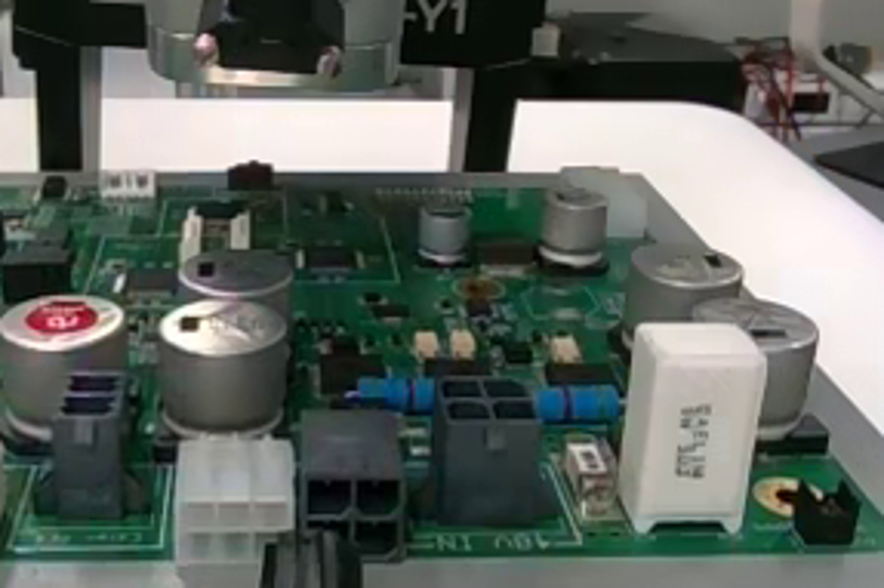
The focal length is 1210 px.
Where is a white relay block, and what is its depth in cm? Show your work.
Pixel: (691, 423)
Endpoints: (680, 526), (703, 324)
Span in pixels = √((703 − 680)² + (526 − 324)²) = 203 px
Actual span ≈ 2.5 cm
Distance = focal length × actual span ÷ span in pixels = 1210 × 2.5 ÷ 203 = 14.9 cm
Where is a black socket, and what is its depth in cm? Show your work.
Pixel: (352, 484)
Endpoints: (300, 483), (405, 483)
Span in pixels = 405 − 300 = 105 px
Actual span ≈ 1.3 cm
Distance = focal length × actual span ÷ span in pixels = 1210 × 1.3 ÷ 105 = 15.0 cm
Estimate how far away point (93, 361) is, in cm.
16.8
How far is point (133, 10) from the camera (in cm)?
24.3
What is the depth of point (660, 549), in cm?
14.8
